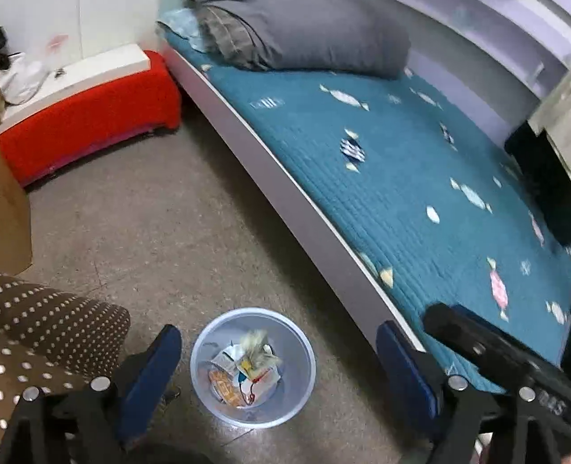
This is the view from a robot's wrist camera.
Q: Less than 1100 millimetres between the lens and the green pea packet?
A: Not visible
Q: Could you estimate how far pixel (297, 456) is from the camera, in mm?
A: Approx. 580 millimetres
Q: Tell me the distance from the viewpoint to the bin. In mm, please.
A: Approx. 496 millimetres
